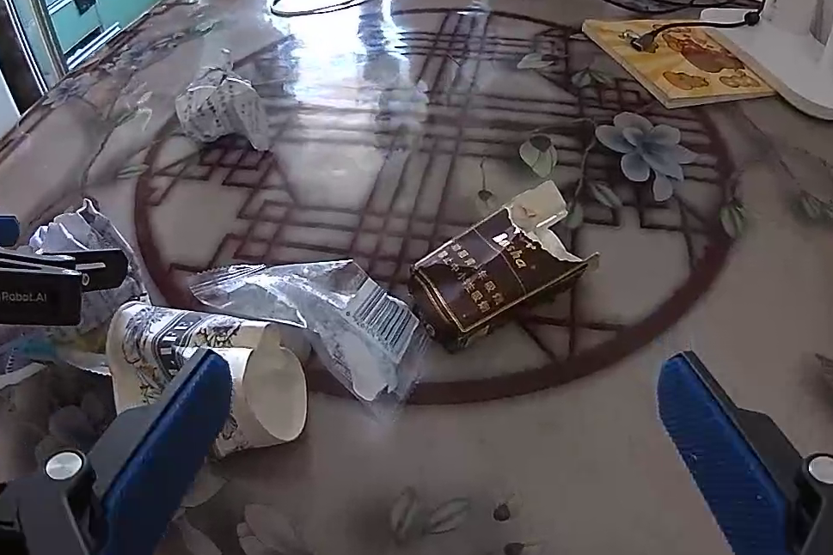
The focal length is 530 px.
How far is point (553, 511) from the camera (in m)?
0.183
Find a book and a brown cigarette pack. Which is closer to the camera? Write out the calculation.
Book: pixel (689, 71), depth ≈ 42.4 cm
Brown cigarette pack: pixel (507, 265), depth ≈ 23.9 cm
Compare the depths: 23.9 < 42.4
Closer: brown cigarette pack
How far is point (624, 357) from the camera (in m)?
0.235
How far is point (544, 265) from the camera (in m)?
0.241
